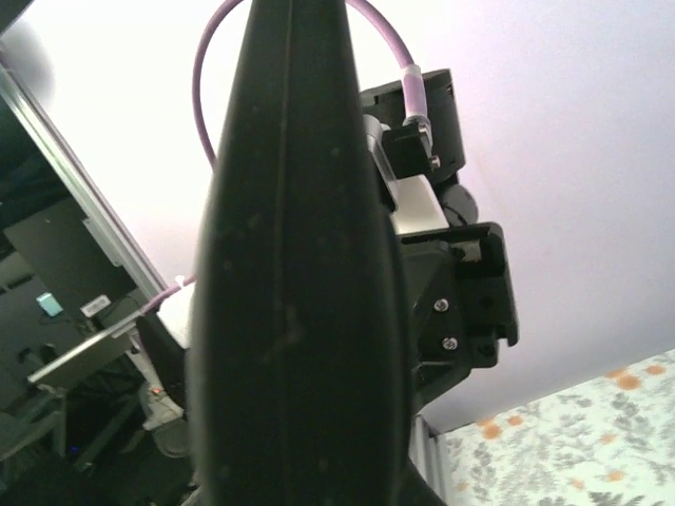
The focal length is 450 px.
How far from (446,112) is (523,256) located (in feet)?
1.662

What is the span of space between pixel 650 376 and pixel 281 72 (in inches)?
30.14

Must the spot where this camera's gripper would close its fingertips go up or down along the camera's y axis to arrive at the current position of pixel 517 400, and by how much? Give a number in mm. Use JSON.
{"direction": "down", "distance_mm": 206}

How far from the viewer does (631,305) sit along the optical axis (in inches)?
28.40

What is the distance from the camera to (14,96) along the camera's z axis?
70.9 centimetres

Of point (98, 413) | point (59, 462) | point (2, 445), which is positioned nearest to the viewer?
point (59, 462)

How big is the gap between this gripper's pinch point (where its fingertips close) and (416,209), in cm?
14.5

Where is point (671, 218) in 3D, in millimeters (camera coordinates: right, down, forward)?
(479, -49, 676)

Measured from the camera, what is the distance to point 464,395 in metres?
0.800

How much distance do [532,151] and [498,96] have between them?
9.3 centimetres

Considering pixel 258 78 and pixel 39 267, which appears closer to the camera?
pixel 258 78

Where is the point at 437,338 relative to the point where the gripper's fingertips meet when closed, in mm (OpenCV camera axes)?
(50, 5, 119)

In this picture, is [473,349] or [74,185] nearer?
[473,349]

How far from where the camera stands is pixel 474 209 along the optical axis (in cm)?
30.4

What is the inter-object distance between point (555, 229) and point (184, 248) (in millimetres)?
606

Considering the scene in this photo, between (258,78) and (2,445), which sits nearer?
(258,78)

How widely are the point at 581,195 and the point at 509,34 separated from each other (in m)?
0.251

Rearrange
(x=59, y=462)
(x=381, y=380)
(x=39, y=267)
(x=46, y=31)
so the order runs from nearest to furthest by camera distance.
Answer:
(x=381, y=380), (x=46, y=31), (x=39, y=267), (x=59, y=462)

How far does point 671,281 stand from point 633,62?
12.81 inches

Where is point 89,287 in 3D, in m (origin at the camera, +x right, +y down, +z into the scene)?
(-0.495, 0.068, 0.870)

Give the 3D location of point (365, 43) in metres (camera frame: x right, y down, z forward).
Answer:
(0.038, -0.294, 0.641)

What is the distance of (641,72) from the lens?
0.622 meters

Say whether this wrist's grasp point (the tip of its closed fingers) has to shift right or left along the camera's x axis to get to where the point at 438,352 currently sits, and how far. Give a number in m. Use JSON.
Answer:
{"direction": "right", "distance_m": 0.051}

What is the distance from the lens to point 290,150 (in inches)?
2.50

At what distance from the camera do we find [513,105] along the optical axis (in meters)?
0.651

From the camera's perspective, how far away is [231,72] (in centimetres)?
67.4

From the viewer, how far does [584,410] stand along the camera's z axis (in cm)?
66.1
